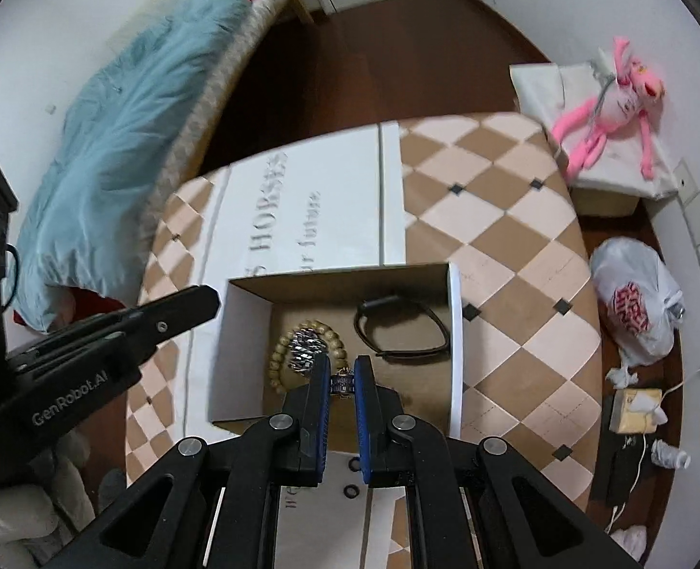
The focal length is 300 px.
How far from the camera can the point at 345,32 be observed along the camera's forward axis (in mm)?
1282

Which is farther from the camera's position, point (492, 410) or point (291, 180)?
point (291, 180)

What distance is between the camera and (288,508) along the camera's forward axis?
0.218 meters

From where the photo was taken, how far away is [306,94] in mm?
1133

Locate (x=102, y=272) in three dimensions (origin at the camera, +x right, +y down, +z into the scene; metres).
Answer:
(-0.402, -0.022, 0.359)

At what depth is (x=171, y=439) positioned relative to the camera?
0.927 feet

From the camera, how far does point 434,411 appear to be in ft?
0.691

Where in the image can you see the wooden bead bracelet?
(281,346)

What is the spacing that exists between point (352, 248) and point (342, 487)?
220 mm

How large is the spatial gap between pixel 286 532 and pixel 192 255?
354 millimetres

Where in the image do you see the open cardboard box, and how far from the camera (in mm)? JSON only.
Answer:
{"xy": [243, 341], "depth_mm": 242}

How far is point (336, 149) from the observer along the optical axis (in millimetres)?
331

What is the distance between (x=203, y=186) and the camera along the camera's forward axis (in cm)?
40.3

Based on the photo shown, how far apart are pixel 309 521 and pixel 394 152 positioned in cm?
38.6

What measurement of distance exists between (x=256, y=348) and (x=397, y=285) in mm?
142

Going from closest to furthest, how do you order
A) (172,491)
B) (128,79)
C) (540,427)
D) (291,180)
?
(172,491)
(540,427)
(291,180)
(128,79)

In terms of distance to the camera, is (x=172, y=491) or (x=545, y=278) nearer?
(x=172, y=491)

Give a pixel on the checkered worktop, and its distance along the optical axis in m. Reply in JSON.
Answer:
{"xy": [511, 230], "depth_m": 0.234}

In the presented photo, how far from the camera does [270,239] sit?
1.047 feet

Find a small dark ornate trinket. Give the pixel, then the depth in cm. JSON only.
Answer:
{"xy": [342, 383], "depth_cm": 11.9}

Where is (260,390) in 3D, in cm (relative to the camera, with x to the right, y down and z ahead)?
(-8.4, 9.9, 25.8)
